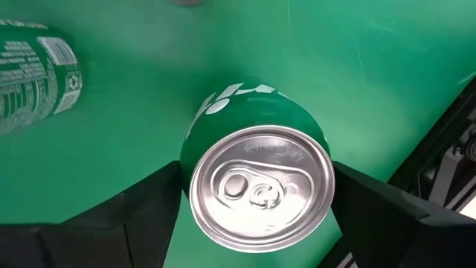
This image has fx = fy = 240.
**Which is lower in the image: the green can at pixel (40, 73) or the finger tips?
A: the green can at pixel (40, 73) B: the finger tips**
B

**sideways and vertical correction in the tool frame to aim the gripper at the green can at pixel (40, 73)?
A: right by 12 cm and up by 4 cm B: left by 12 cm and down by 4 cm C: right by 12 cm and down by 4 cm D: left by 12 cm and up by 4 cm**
D

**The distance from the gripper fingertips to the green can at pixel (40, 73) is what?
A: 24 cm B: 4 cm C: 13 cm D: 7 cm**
C

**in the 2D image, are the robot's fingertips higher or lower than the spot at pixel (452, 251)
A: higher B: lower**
A

